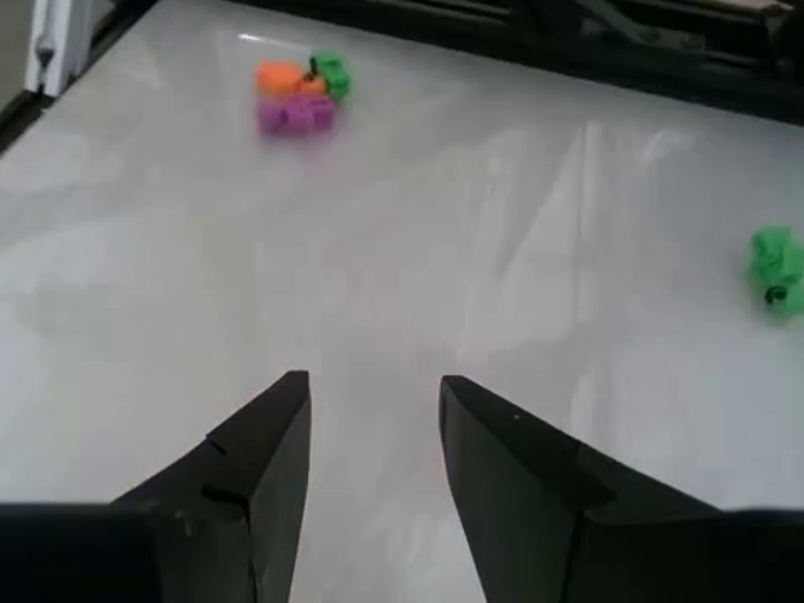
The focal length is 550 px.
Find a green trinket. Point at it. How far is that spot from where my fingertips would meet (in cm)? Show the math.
Where the fingertips would meet: at (382, 395), depth ≈ 10.9 cm
Green trinket: at (778, 270), depth ≈ 20.4 cm
Ahead = object depth - fingertip depth = 20.4 - 10.9 = 9.5 cm
Right of the fingertips ≈ 15.9 cm
Down from the fingertips ≈ -3.1 cm
Distance = sqrt(ahead^2 + right^2 + down^2) = sqrt(9.5^2 + 15.9^2 + (-3.1)^2) = 18.8 cm
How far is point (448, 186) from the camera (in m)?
0.238
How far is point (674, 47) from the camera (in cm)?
27.0
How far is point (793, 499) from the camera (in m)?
0.164
